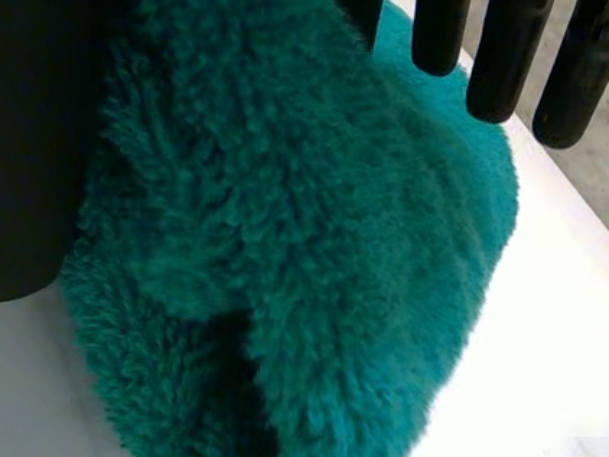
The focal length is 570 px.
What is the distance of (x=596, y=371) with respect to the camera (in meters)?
0.262

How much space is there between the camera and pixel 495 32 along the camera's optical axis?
132 mm

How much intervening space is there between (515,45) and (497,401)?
116 mm

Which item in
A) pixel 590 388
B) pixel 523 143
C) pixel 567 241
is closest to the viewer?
pixel 590 388

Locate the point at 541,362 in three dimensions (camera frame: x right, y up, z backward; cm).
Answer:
(9.7, -5.5, -22.6)

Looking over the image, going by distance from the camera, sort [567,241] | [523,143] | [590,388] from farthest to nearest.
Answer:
[523,143], [567,241], [590,388]

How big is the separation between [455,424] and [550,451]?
0.050 metres

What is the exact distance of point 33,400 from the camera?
0.313ft

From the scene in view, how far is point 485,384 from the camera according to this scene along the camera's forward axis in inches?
7.40

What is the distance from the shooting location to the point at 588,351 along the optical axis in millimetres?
272

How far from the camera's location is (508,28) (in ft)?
0.426

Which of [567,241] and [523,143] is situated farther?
[523,143]

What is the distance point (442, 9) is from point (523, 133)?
0.434 m

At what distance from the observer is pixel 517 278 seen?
0.876 ft

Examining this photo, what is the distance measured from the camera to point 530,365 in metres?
0.218

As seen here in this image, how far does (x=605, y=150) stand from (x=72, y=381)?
553mm

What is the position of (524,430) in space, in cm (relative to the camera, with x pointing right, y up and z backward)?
(7.3, -6.7, -18.5)

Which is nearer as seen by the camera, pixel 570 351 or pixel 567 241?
pixel 570 351

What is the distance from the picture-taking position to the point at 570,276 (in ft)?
1.092

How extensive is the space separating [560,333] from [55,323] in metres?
0.232

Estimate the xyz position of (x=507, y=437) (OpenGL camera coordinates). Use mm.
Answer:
(64, -66, -176)

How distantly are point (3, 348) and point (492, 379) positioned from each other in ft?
0.499
